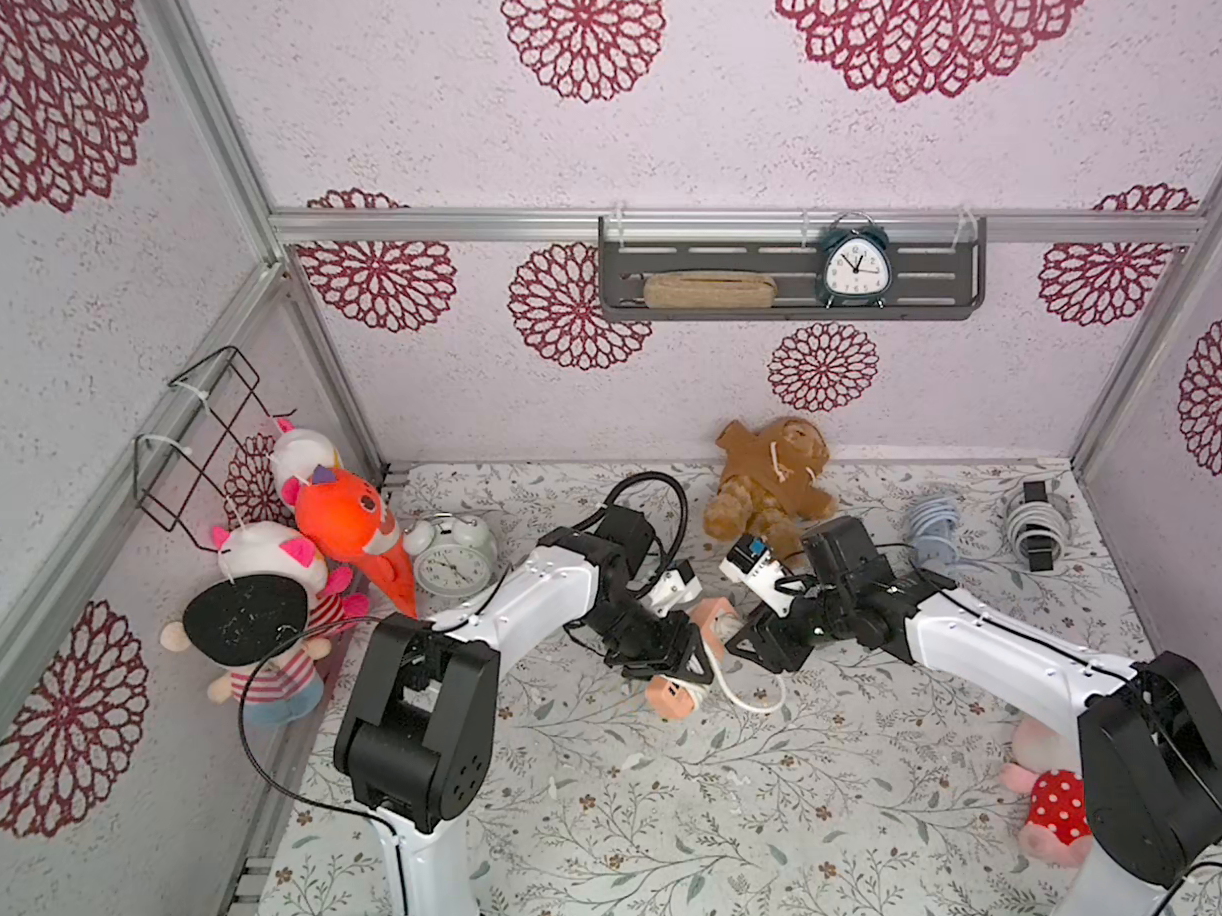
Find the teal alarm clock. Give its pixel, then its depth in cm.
(854, 267), 91.5 cm
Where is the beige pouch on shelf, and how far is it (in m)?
(662, 290), 0.902 m
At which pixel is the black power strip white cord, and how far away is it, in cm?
(1038, 527), 106.0 cm
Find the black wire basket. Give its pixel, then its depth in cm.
(187, 471), 76.9 cm
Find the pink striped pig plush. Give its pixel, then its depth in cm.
(288, 552), 85.4 cm
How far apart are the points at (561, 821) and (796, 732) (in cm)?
30.6
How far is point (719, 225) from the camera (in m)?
0.94
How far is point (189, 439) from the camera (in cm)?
77.3
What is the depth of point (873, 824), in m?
0.87
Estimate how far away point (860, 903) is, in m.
0.82
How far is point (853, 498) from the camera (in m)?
1.20
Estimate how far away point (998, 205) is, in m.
0.95
